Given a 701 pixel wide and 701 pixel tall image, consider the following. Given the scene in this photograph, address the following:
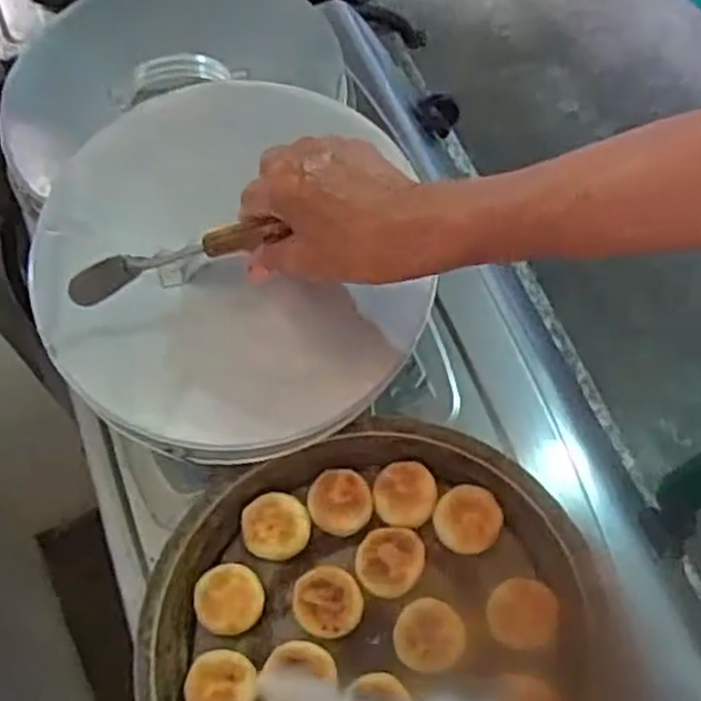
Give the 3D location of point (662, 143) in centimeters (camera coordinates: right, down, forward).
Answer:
(14.4, -9.5, 38.1)

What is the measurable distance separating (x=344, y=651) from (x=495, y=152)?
107.1 cm

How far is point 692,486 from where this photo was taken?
2.990 ft

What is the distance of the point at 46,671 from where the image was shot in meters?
0.940

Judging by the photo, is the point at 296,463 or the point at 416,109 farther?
the point at 416,109

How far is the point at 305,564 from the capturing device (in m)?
0.517

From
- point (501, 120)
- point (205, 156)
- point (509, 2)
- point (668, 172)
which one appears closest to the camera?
point (668, 172)

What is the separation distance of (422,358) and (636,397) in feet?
2.503

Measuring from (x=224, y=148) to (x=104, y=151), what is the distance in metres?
0.078

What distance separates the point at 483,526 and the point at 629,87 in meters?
1.190

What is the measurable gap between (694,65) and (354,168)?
1261 mm

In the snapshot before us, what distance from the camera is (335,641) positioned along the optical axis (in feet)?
1.588

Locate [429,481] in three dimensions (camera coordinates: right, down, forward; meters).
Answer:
(0.050, 0.083, 0.513)

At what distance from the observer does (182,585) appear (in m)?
0.495

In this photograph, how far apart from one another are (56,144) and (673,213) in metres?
0.428

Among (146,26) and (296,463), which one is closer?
(296,463)

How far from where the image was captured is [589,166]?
395 mm

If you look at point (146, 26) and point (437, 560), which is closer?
point (437, 560)

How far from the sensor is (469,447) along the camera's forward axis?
506 mm

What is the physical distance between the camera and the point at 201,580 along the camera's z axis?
498mm

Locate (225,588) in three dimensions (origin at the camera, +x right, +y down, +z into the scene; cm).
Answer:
(-7.5, 14.3, 49.2)

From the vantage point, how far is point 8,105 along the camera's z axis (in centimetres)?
61.1

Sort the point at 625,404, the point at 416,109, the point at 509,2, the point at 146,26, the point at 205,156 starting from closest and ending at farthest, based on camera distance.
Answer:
the point at 205,156 → the point at 146,26 → the point at 416,109 → the point at 625,404 → the point at 509,2
